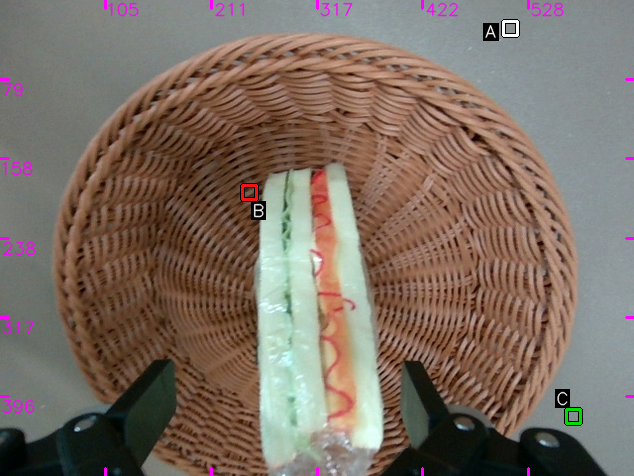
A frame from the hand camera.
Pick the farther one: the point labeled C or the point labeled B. the point labeled C
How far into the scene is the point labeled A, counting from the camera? about 21.7 centimeters
